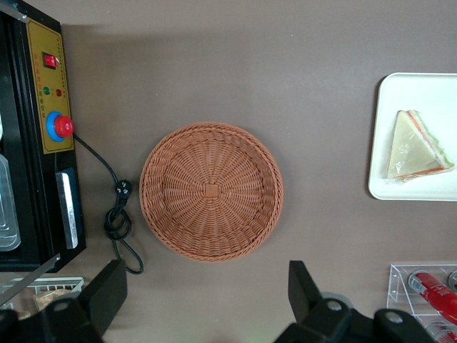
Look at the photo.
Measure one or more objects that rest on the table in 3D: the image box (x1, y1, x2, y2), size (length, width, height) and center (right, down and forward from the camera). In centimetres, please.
1. round wicker basket: [140, 122, 283, 262], [28.2, 28.2, 6.0], [-3.5, 4.4, 58.7] cm

